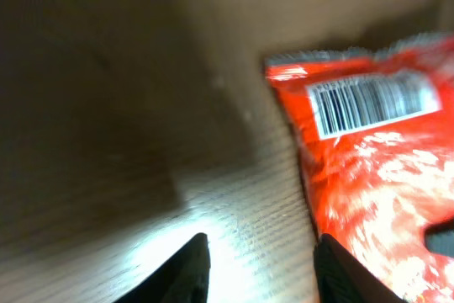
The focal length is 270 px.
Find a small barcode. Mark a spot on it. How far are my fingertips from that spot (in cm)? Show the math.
Where the fingertips would meet: at (257, 249), depth ~ 9.5 cm
Small barcode: at (360, 102), depth ~ 9.8 cm
Ahead = object depth - fingertip depth = 9.8 - 9.5 = 0.3 cm
Right of the fingertips ~ 3.7 cm
Down from the fingertips ~ -5.2 cm
Distance = sqrt(ahead**2 + right**2 + down**2) = sqrt(0.3**2 + 3.7**2 + (-5.2)**2) = 6.4 cm
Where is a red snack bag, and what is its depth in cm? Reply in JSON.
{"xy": [408, 114], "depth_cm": 9.9}
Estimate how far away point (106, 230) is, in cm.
9.3
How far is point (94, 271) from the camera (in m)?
0.09
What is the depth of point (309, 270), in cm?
14.2
